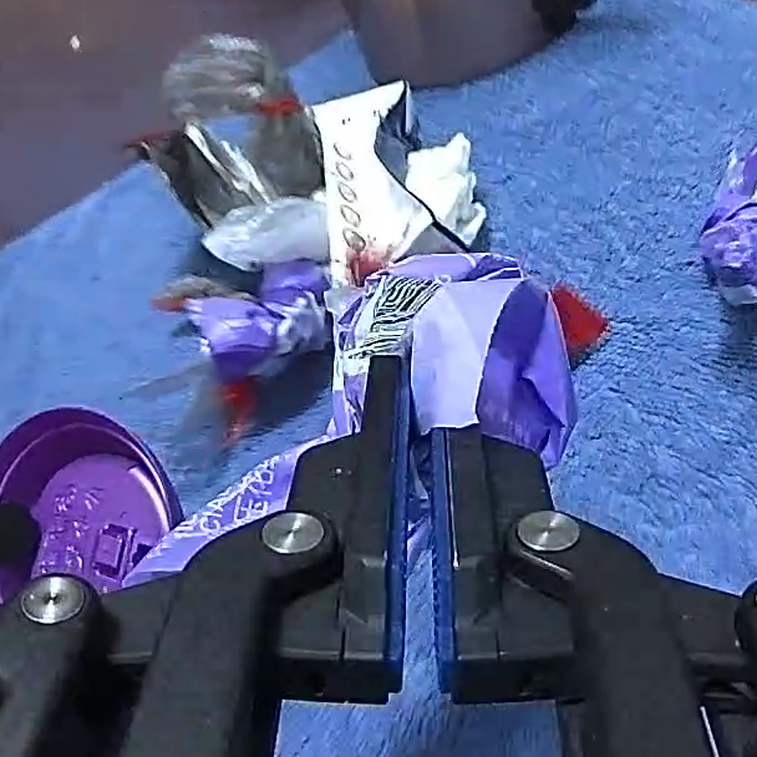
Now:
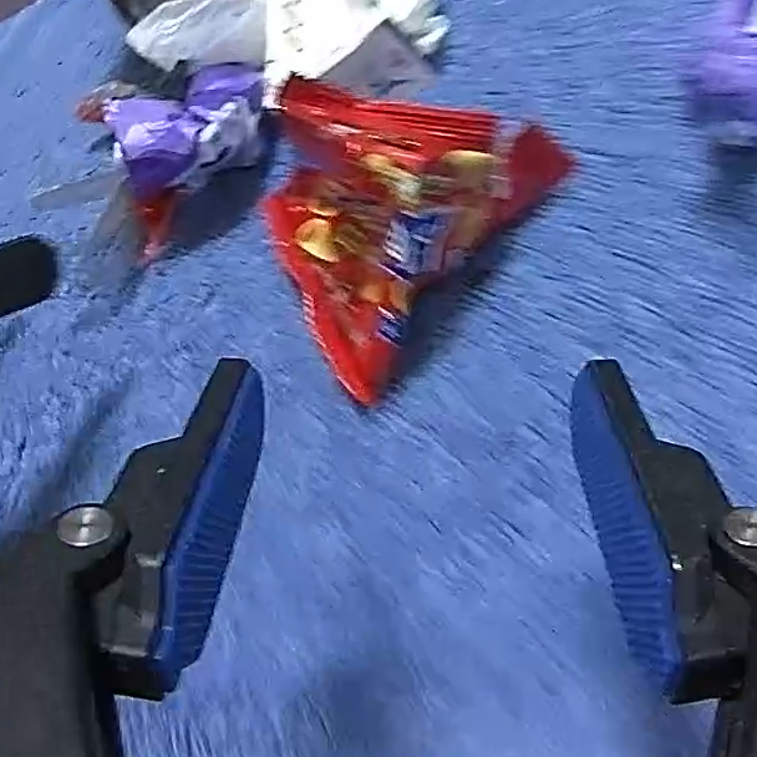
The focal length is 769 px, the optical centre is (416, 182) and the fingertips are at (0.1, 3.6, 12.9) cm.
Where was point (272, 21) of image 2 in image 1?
[332, 223]
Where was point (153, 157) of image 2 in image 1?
[237, 351]
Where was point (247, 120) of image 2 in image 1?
[316, 312]
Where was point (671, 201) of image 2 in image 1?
[692, 359]
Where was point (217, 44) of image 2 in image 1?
[285, 245]
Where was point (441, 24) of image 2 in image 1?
[480, 210]
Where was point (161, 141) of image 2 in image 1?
[243, 336]
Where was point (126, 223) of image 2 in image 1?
[215, 408]
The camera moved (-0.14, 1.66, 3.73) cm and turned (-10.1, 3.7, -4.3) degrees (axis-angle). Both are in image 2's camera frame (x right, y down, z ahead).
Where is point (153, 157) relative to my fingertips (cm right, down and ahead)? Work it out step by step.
Same point in image 1: (237, 351)
Lens distortion: too large to triangulate
Estimated depth: about 25.3 cm
Right of the camera: about -9.0 cm
Down from the camera: about -0.9 cm
Offset = (right, down, depth) - fingertips = (-9.0, -0.9, 25.3) - (0.1, 3.6, 12.9) = (-9.1, -4.5, 12.4) cm
Between the fingers? no
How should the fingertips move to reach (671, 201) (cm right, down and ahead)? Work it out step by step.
Same point in image 1: (692, 359)
Lens distortion: too large to triangulate
Estimated depth: about 22.4 cm
Right of the camera: about 7.7 cm
Down from the camera: about 0.6 cm
Offset = (right, down, depth) - fingertips = (7.7, 0.6, 22.4) - (0.1, 3.6, 12.9) = (7.6, -3.0, 9.5) cm
Between the fingers? no
